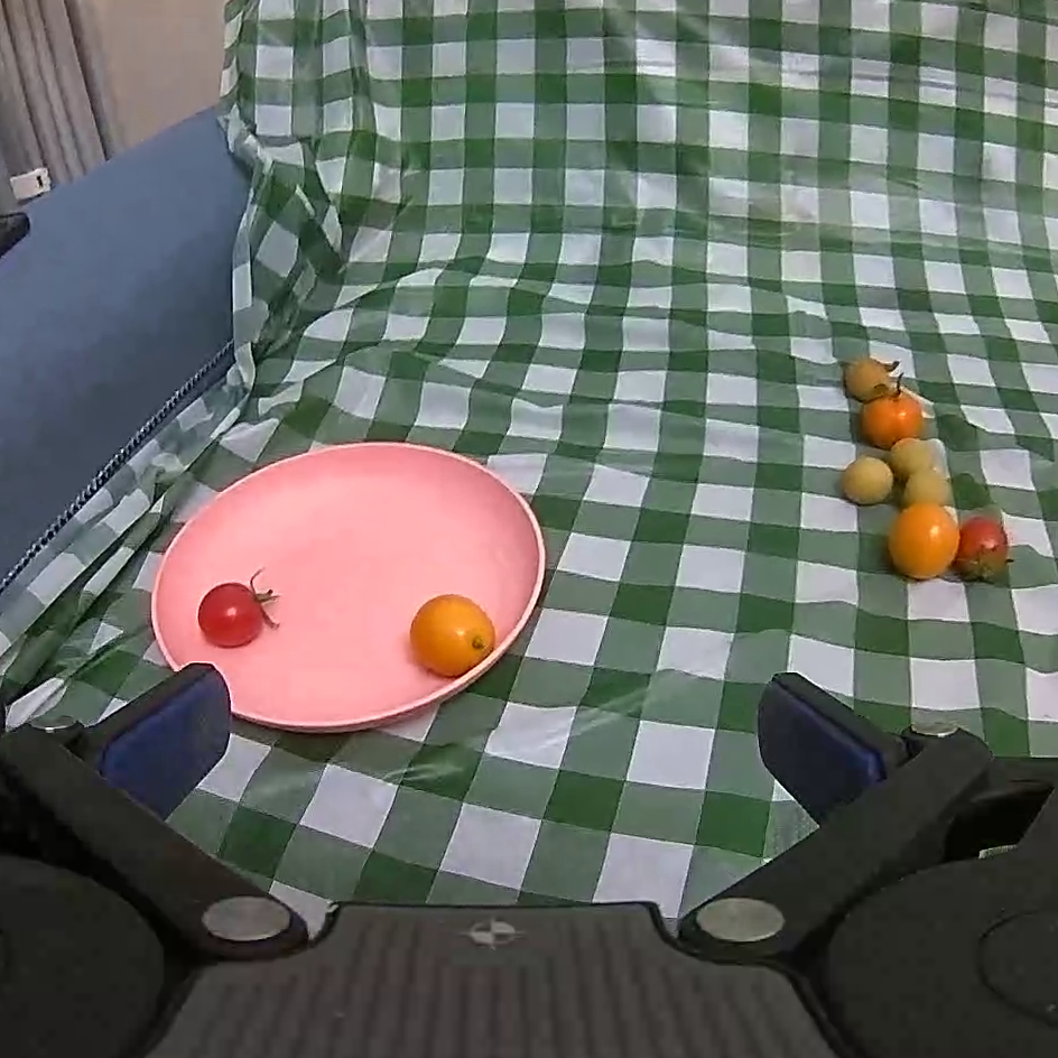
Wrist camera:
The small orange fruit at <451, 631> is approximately 3.7 cm in width.
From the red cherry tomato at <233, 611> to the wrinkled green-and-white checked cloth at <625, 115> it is 51.4 cm.
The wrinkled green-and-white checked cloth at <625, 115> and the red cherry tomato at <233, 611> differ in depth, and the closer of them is the red cherry tomato.
